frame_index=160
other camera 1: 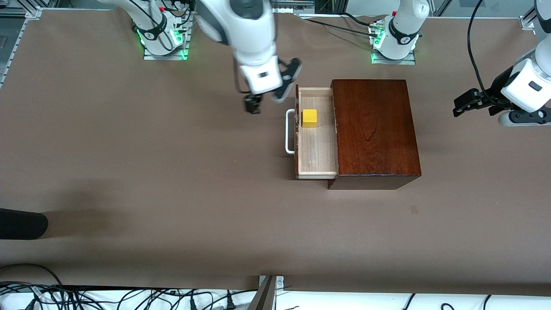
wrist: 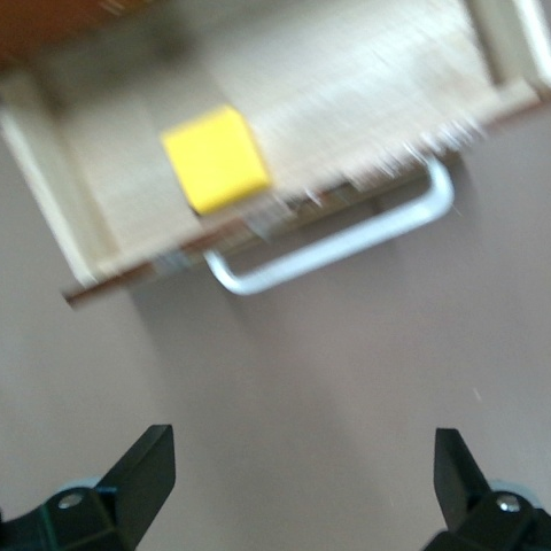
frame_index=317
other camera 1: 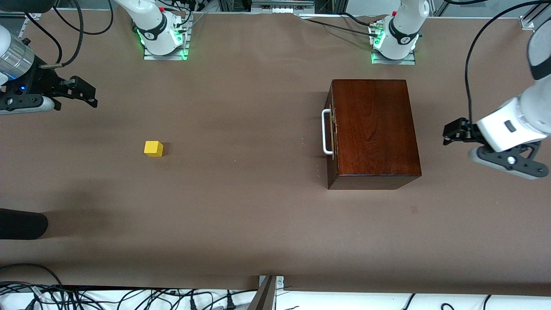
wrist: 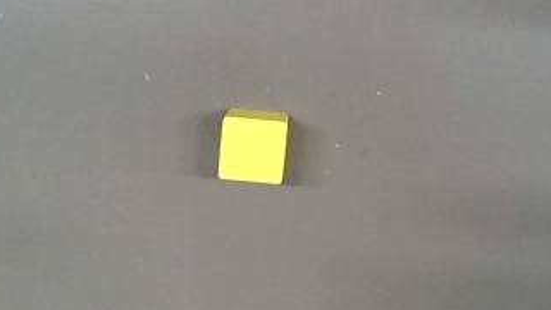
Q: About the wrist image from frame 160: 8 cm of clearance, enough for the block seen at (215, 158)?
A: Yes
